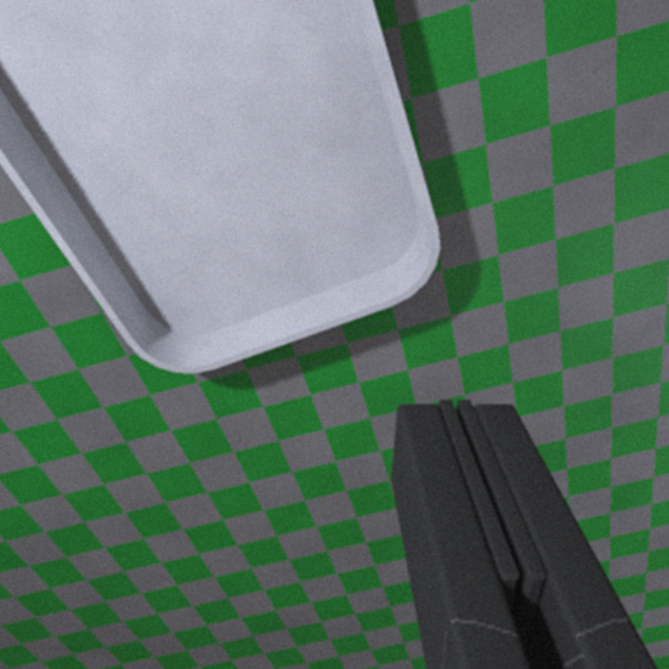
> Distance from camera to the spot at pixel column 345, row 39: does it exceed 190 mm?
yes
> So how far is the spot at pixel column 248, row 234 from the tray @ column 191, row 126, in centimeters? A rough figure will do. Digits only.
6
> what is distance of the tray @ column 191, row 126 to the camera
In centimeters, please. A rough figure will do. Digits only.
29
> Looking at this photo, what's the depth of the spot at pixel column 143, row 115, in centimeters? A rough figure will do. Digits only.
28
